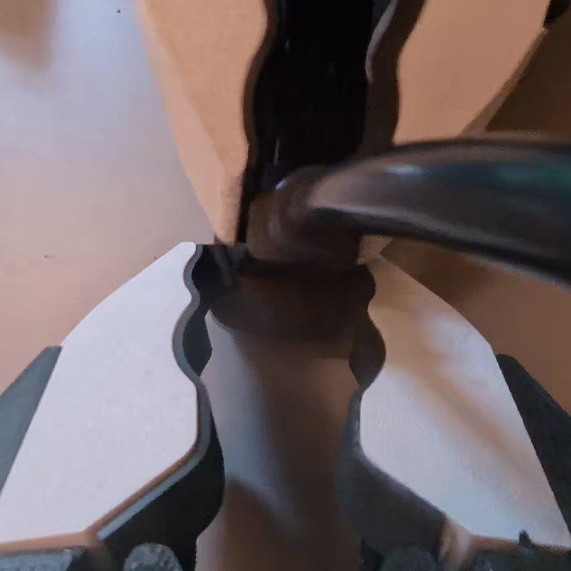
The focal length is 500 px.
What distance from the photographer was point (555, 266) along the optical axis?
1.59 inches

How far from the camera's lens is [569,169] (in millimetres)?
38

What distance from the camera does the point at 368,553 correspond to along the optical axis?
0.14m

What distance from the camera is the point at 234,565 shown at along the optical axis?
0.14m

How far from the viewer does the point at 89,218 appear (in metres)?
0.16

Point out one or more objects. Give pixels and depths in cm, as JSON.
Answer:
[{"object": "strip", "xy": [314, 56], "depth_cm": 14.3}]
